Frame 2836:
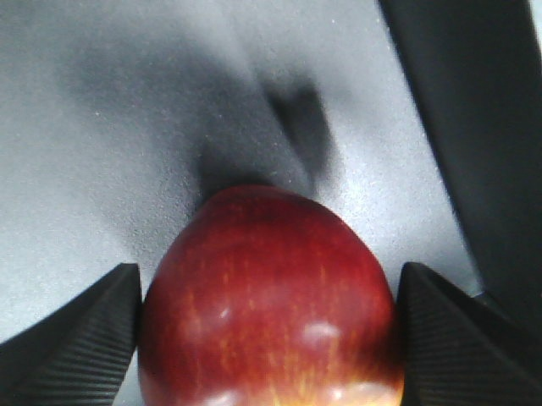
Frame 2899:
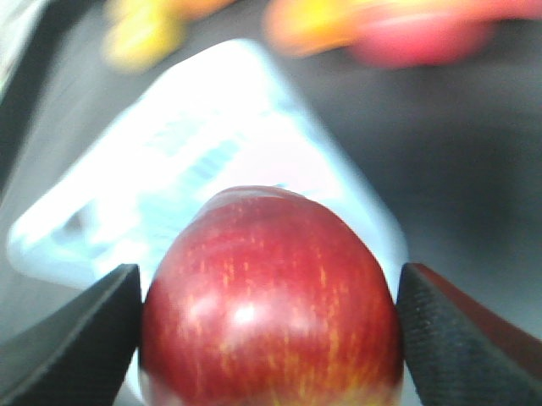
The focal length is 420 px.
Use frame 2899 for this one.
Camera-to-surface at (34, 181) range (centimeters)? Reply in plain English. Roughly 78.0 centimetres.
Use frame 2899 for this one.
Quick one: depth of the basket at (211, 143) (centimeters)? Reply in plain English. The depth is 32.7 centimetres.
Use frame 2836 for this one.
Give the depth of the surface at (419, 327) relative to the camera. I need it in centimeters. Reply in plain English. Around 8.6 centimetres.
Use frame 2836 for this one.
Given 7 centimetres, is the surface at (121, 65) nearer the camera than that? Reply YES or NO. NO
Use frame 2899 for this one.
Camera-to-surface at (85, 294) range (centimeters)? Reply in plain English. Roughly 9.6 centimetres from the viewpoint.
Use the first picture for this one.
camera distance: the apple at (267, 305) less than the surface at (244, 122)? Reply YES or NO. YES
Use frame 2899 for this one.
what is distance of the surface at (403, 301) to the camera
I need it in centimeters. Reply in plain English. It's roughly 11.6 centimetres from the lens.
